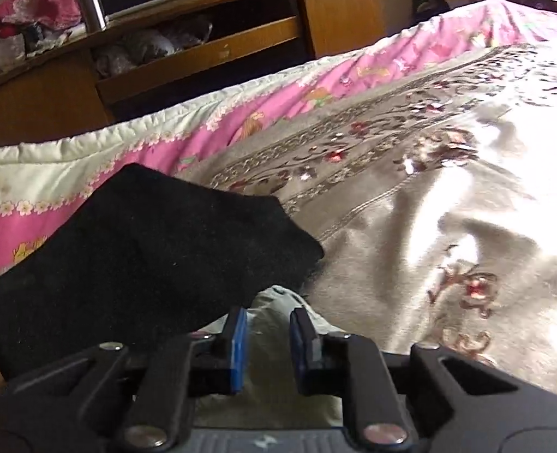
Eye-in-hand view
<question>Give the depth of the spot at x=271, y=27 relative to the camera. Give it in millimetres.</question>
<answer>1086 millimetres.</answer>
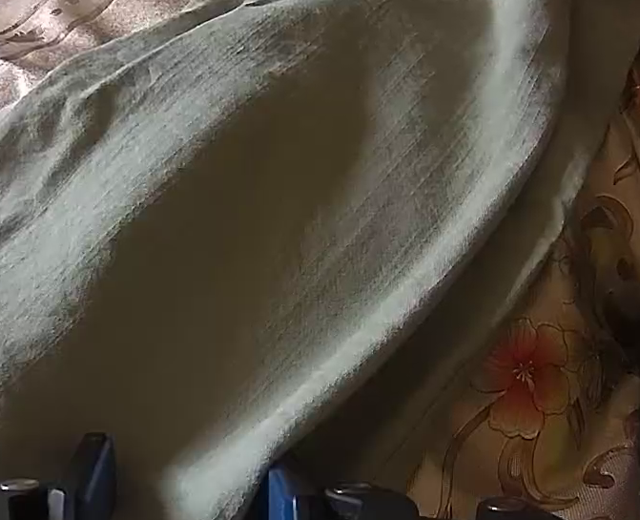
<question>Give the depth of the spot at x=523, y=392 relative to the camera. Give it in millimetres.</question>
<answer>177 millimetres.</answer>
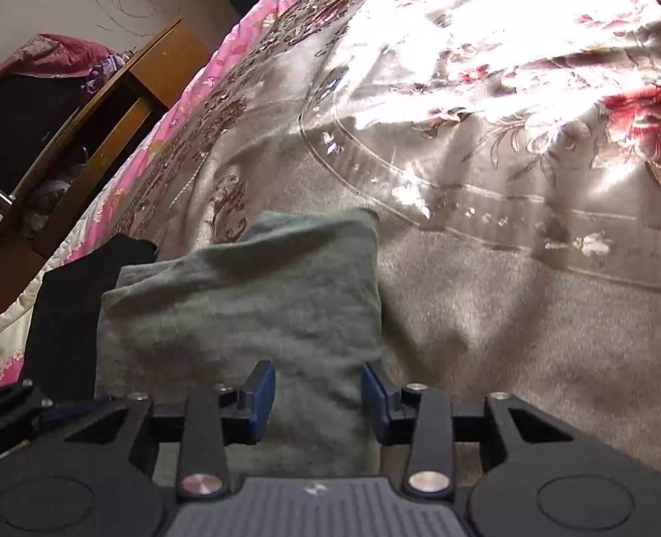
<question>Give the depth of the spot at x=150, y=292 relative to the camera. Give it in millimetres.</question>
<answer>229 millimetres.</answer>
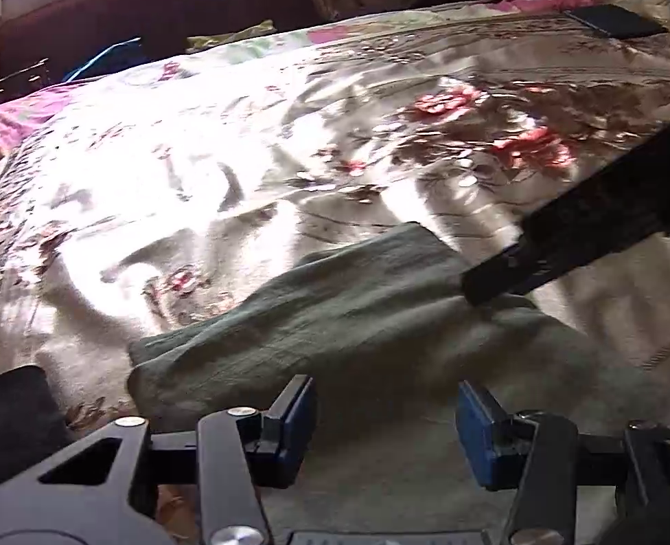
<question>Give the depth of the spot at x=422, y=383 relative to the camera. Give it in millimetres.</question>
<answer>222 millimetres.</answer>
